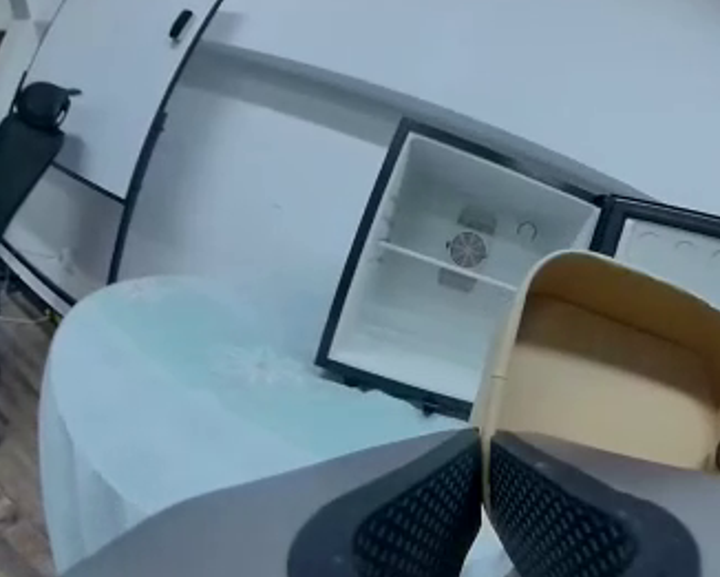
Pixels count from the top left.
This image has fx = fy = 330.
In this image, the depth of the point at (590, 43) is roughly 81.5 centimeters.
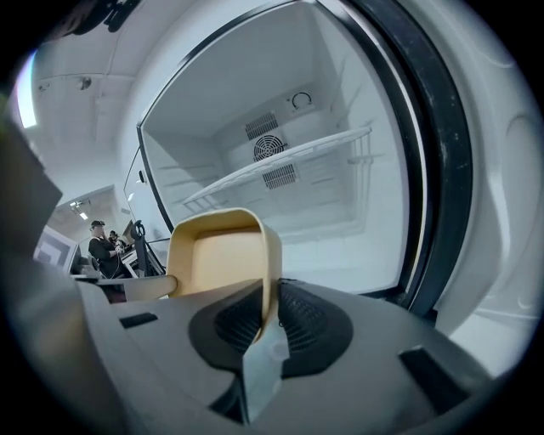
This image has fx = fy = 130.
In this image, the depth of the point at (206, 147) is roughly 33.4 centimeters.
